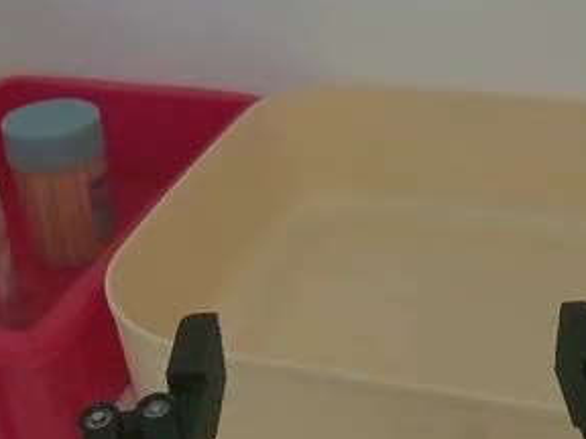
Can you estimate how far point [532, 437] is from point [173, 141], in centimetres? Just the number.
31.9

Okay, point [39, 291] versus point [173, 141]: which one's closer to the camera?
point [39, 291]

quick check: point [308, 23] or point [532, 437] closer to cam?
point [532, 437]

